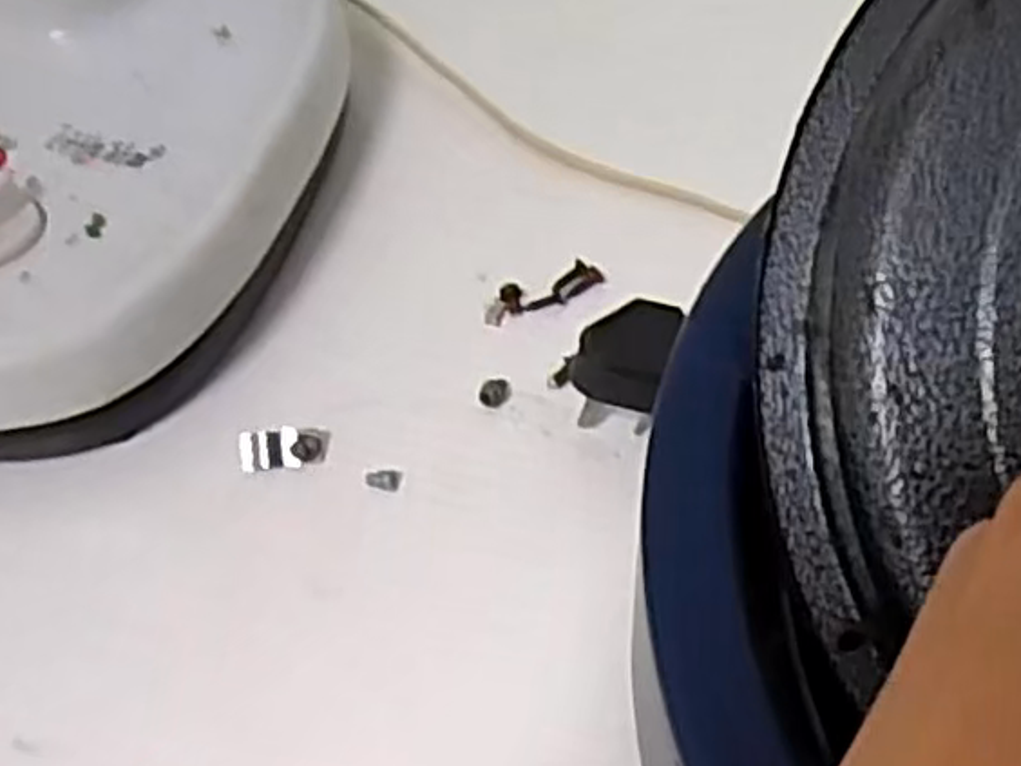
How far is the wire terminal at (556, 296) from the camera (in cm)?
36.9
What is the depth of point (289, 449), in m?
0.328
